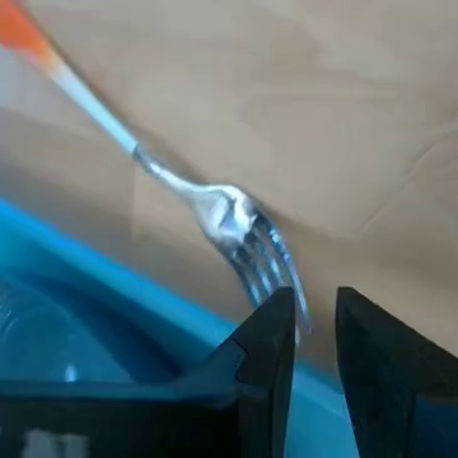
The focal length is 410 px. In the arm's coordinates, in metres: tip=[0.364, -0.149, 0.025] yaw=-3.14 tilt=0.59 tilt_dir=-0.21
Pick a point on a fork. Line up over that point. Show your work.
Fork: pixel (239, 229)
Where the gripper would land: (346, 282)
Gap right in the picture ≈ -0.038 m
Gap up in the picture ≈ 0.013 m
Picture right, in the arm's axes = (cos(yaw), sin(yaw)) = (cos(-3.14), sin(-3.14)) = (-1.000, -0.002)
Picture up, in the arm's axes = (-sin(yaw), cos(yaw)) = (0.002, -1.000)
Move = gap right · picture right + gap up · picture up = -0.038 · (-1.000, -0.002) + 0.013 · (0.002, -1.000) = (0.038, -0.013) m
Target = tip + move = (0.364, -0.149) + (0.038, -0.013) = (0.402, -0.162) m
Length of the move = √(0.038² + (-0.013)²) = 0.040 m
Lined up to begin with (within 0.02 m)? 0.040 ≥ 0.02, so no
